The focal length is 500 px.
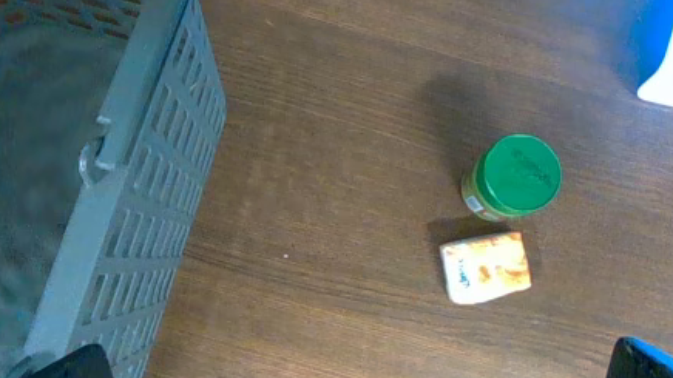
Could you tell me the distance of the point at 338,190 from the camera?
19.59 inches

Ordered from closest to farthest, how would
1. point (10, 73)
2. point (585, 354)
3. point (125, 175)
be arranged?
point (125, 175)
point (585, 354)
point (10, 73)

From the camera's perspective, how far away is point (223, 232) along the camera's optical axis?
491 mm

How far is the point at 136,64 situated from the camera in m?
0.236

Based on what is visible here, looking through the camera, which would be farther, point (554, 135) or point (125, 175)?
point (554, 135)

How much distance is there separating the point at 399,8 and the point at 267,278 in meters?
0.311

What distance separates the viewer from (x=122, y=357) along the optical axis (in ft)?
1.187

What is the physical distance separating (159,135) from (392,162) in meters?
0.256

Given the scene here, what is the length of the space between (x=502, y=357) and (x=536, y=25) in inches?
13.67

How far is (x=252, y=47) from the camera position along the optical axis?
0.524 m

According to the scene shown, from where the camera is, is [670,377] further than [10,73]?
No

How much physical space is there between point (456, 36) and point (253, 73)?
216mm

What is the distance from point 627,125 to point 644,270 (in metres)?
0.151

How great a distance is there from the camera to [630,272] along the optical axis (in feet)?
1.580

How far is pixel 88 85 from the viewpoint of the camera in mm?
505

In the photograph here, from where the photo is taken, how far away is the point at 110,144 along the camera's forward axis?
228 mm

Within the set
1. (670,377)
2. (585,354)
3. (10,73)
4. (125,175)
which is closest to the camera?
(670,377)

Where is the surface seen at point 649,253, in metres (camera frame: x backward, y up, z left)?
(-0.485, -0.066, -0.315)

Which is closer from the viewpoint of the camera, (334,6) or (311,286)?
(311,286)

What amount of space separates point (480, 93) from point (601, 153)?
0.139 metres

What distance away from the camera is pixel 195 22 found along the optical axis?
31.7 centimetres

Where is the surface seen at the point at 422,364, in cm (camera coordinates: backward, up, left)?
(-46.8, -16.6, -8.1)

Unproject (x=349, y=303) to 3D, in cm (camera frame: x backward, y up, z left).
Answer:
(-47.8, -10.9, -1.3)
